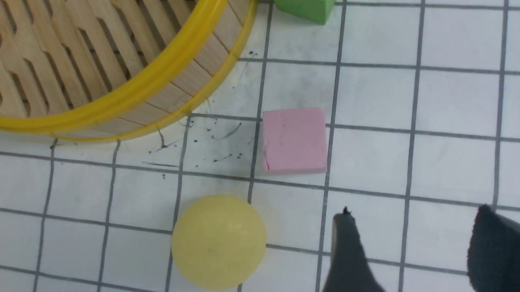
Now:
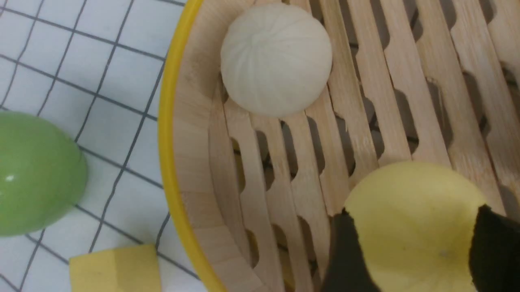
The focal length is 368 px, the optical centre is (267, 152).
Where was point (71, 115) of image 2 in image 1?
out of view
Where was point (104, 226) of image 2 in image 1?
out of view
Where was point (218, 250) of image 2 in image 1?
out of view
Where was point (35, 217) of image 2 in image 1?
out of view
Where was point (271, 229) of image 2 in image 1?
[6, 74]
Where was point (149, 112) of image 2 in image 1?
out of view
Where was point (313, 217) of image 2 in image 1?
[31, 54]
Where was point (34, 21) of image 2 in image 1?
out of view
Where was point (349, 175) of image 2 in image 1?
[49, 18]
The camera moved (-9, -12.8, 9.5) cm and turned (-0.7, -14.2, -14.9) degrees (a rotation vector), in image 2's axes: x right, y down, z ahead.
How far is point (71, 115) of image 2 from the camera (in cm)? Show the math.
Same point in image 1: out of view, so can't triangulate
Estimated depth ≈ 29.1 cm
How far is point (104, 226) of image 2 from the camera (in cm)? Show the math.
Same point in image 1: out of view, so can't triangulate
Estimated depth ≈ 26.1 cm
